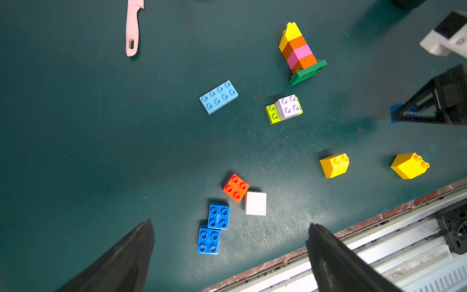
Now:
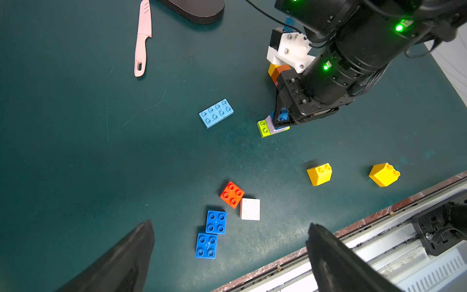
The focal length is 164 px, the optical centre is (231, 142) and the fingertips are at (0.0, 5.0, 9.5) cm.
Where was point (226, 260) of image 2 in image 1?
[230, 254]
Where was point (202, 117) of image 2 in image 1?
[203, 102]
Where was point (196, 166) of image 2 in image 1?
[197, 157]
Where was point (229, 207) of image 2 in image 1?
[232, 200]
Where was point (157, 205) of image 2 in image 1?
[157, 198]
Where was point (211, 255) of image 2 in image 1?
[213, 251]
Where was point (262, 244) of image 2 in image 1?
[268, 239]
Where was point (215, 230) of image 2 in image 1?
[217, 225]
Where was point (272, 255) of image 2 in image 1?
[278, 250]
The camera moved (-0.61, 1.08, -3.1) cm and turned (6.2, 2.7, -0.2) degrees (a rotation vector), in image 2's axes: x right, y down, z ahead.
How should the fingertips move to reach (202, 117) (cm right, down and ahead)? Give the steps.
In image 1: (203, 102)
Lens distortion: small
With the camera's turn undone = (203, 102) rotated by (-6.2, -2.7, 0.2) degrees = (196, 120)
Disparity in x = 196 − 202 = -6 px, too small to triangulate
Depth by eye ≈ 31.6 cm
Right of the camera ≈ -5.4 cm
Down from the camera ≈ -4.4 cm
Offset = (right, down, depth) − fingertips = (-5.4, -4.4, 31.6) − (0.0, 5.0, 9.5) = (-5.4, -9.4, 22.1) cm
Is that point where the fingertips would close? no
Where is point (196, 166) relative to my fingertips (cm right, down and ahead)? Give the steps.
In image 1: (197, 157)
Lens distortion: small
With the camera's turn undone = (197, 157) rotated by (-6.2, -2.7, 0.2) degrees = (188, 175)
Disparity in y = 175 − 166 = 9 px, too small to triangulate
Depth by eye ≈ 29.8 cm
Right of the camera ≈ -6.3 cm
Down from the camera ≈ 4.2 cm
Offset = (right, down, depth) − fingertips = (-6.3, 4.2, 29.8) − (0.0, 5.0, 9.5) = (-6.3, -0.8, 20.3) cm
Is that point where the fingertips would close? no
